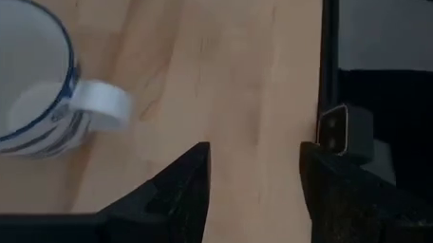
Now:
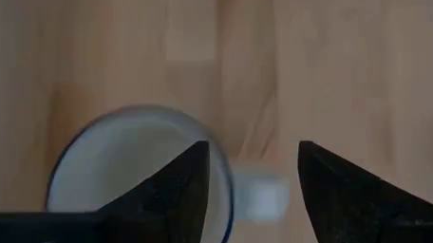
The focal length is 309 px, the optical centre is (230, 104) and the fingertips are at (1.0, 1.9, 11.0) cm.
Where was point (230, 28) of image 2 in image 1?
[139, 13]
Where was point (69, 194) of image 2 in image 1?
out of view
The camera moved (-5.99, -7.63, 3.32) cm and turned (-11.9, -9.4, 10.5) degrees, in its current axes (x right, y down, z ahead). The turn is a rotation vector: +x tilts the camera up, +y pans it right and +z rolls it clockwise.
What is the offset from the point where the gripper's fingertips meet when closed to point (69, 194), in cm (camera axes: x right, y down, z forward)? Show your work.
Match in image 1: out of view, so can't triangulate
Depth ≈ 13.9 cm
Right of the camera = (x - centre x) · depth / focal length = (69 - 230) · 13.9 / 309 = -7.2 cm
Down from the camera = (y - centre y) · depth / focal length = (194 - 104) · 13.9 / 309 = 4.0 cm
Offset = (right, down, depth) - fingertips = (-7.2, 4.0, 13.9) - (1.0, 1.9, 11.0) = (-8.2, 2.1, 2.9) cm
Between the fingers? no
